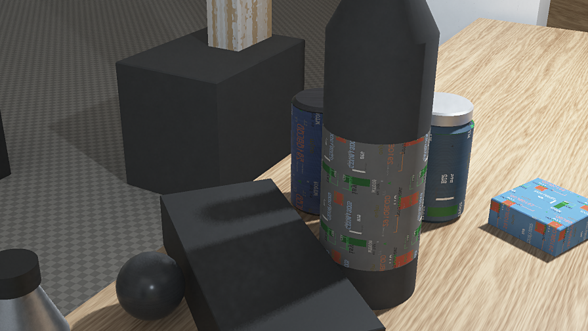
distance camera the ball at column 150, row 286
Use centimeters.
58.6 centimetres.
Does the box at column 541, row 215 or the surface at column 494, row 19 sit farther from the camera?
The surface at column 494, row 19.
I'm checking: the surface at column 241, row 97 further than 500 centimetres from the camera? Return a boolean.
False
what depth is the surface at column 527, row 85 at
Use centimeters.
116.0 centimetres.
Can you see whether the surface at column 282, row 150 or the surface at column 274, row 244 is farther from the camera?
The surface at column 282, row 150.
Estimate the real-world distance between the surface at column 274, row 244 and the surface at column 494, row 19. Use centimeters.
109.0 centimetres.
